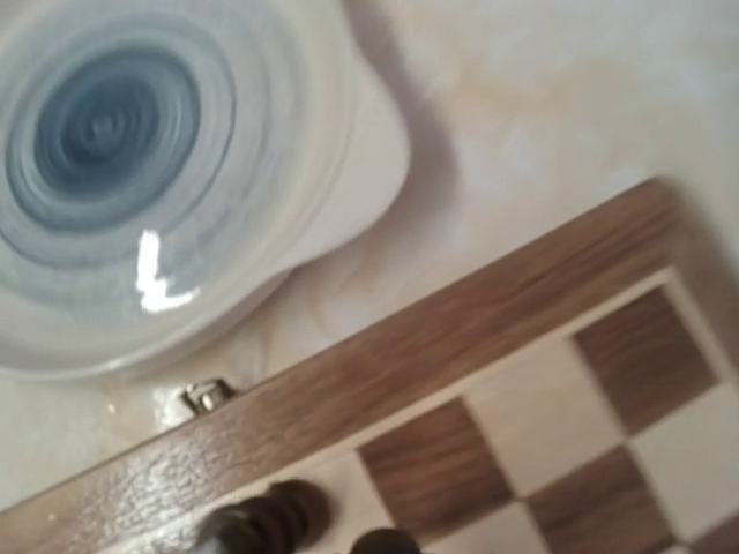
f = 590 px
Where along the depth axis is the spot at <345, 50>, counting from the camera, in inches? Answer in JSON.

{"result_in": 7.0}

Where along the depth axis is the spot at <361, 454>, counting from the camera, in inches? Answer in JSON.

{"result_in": 5.6}

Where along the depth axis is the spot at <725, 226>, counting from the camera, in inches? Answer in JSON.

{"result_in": 6.7}

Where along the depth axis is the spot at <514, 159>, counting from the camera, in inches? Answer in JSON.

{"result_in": 7.2}

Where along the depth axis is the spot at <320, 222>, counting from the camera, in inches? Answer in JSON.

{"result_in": 6.2}

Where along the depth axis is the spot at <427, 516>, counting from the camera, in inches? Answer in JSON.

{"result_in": 5.4}

